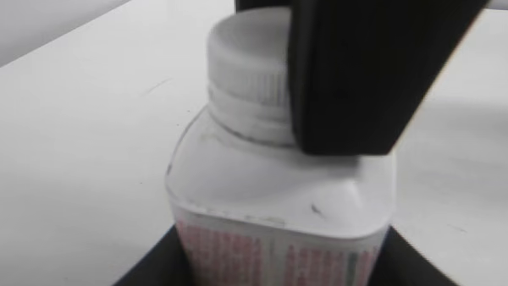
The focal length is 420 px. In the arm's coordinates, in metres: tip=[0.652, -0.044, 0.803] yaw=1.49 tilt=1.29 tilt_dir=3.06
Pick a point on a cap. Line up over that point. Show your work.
Cap: pixel (246, 66)
Spot straight below the gripper: (280, 251)
Offset right in the picture ~ -0.006 m
Offset up in the picture ~ 0.002 m
Picture right, in the arm's axes = (cos(yaw), sin(yaw)) = (cos(1.49), sin(1.49)) = (0.081, 0.997)
Picture up, in the arm's axes = (-sin(yaw), cos(yaw)) = (-0.997, 0.081)
Move = offset right * picture right + offset up * picture up = -0.006 * (0.081, 0.997) + 0.002 * (-0.997, 0.081) = (-0.002, -0.006) m
Goal = tip + move = (0.652, -0.044) + (-0.002, -0.006) = (0.650, -0.050) m
Length of the move = sqrt((-0.002)**2 + (-0.006)**2) = 0.006 m
Already lined up (within 0.02 m)? 0.006 < 0.02, so yes
